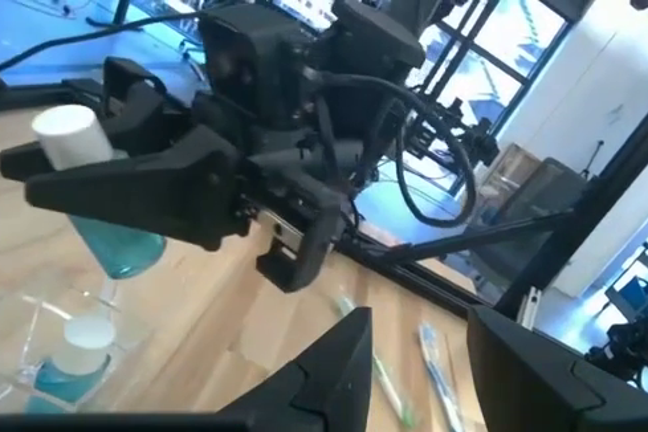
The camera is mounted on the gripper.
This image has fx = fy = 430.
Q: sideways move needed to align with the white cap at (66, 126)?
a. left by 5.5 inches
b. right by 5.5 inches
A: a. left by 5.5 inches
Q: how much further forward from fingertips to the toothbrush at (402, 410)
a. 4.6 inches
b. 6.8 inches
c. 10.1 inches
d. 15.0 inches
A: c. 10.1 inches
Q: End effector frame, image vertical: up or down toward the white cap at (66, 126)?
a. up
b. down
A: a. up
